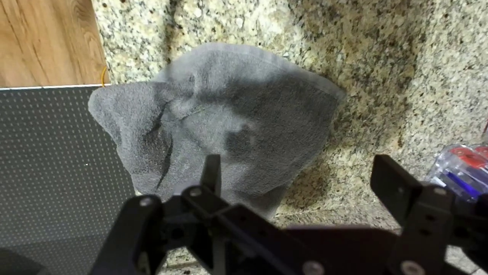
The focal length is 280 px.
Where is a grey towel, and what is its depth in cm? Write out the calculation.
Location: (244, 114)
Endpoints: (88, 102), (325, 143)
Span in pixels = sqrt((325 - 88)^2 + (143 - 102)^2) = 241 px
Actual span ≈ 35.7 cm
Depth = focal length * actual span / span in pixels = 280 * 35.7 / 241 = 41.5 cm
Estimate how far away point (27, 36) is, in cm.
106.9
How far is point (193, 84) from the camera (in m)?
0.350
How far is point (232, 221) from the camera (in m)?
0.090
